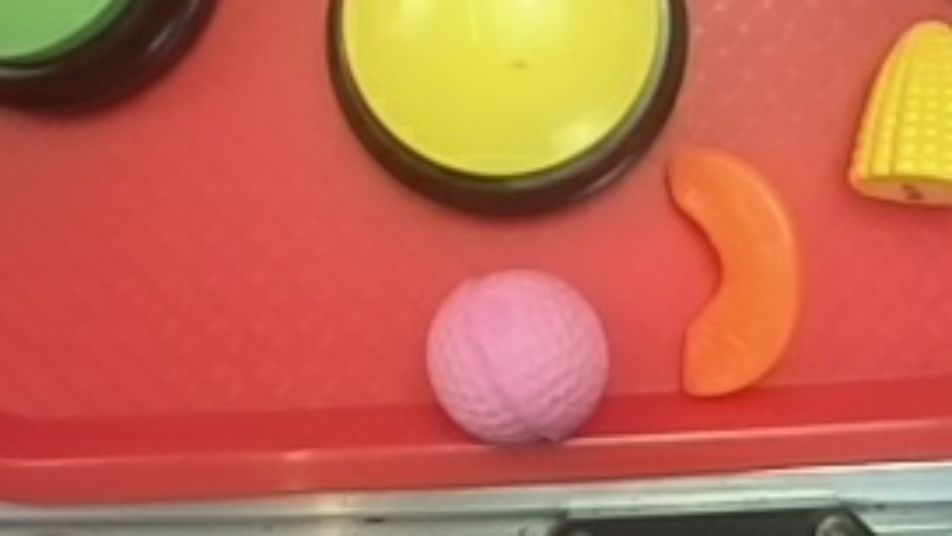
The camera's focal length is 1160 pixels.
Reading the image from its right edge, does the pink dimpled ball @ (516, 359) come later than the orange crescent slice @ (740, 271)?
Yes
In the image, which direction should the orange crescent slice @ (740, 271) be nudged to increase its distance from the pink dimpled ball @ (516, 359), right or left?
Right
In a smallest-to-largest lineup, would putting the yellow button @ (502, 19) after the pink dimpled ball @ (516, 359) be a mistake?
No
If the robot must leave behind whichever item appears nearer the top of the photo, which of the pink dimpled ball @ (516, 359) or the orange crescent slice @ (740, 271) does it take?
The pink dimpled ball
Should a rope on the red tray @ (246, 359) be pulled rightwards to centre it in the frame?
Yes
